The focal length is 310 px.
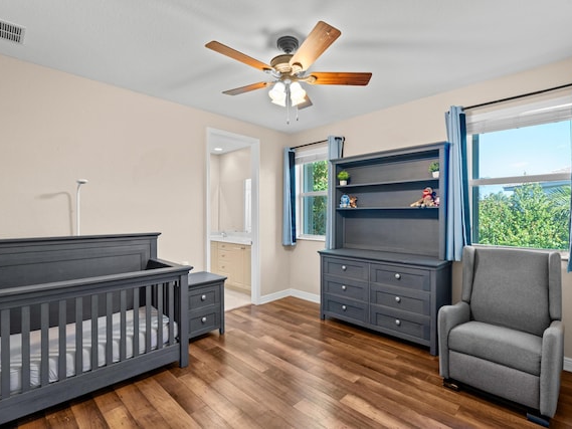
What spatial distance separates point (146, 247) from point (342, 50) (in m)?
2.56

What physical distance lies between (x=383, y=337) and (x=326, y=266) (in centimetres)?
98

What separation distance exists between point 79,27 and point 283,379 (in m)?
2.91

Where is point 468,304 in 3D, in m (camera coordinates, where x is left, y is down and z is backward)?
(-1.53, 0.76, -2.57)

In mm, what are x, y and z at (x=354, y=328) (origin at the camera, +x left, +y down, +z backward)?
(-774, 1283, -3487)

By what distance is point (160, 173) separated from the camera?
11.3 ft

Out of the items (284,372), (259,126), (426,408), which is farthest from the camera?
(259,126)

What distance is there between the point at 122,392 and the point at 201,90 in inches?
108

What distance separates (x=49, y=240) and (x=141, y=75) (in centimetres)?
163

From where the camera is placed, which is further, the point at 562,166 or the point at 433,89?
the point at 433,89

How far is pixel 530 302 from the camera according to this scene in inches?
90.1

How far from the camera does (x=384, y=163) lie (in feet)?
12.1

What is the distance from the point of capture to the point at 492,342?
2086 millimetres

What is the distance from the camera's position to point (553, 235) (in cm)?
266

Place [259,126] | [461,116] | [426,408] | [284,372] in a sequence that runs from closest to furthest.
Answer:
1. [426,408]
2. [284,372]
3. [461,116]
4. [259,126]

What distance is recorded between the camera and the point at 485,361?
2106 millimetres

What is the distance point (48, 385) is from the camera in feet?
6.55

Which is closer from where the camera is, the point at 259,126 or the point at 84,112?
the point at 84,112

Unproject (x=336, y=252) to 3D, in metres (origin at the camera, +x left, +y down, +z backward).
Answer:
(-0.59, 0.45, -3.62)

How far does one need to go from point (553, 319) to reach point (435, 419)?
3.69 feet

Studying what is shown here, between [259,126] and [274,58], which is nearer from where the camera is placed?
[274,58]

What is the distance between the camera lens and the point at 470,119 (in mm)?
3031

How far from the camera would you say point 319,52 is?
191 centimetres
